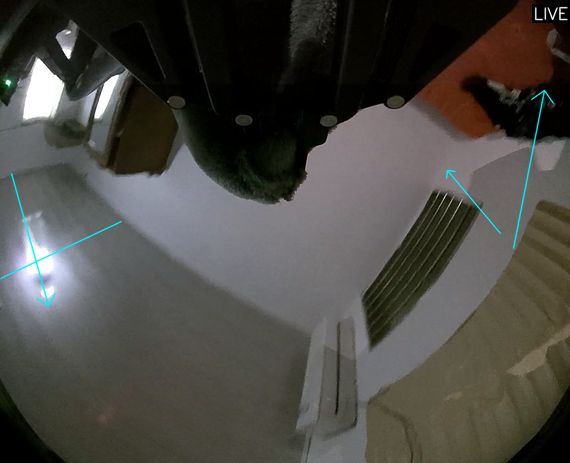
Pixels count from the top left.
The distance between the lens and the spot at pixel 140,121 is 83.4cm.
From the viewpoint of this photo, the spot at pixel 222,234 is 133.1cm away.
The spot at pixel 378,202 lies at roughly 114.8cm from the camera.
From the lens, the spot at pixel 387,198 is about 113.6cm away.
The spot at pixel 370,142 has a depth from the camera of 107.9cm.
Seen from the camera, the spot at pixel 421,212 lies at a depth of 111.5cm.
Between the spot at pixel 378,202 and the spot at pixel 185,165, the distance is 120.7cm.
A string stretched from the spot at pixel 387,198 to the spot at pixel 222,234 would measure 101.6cm.
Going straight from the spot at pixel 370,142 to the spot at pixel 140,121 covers 123.3cm.
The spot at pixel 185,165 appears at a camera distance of 126.7cm.
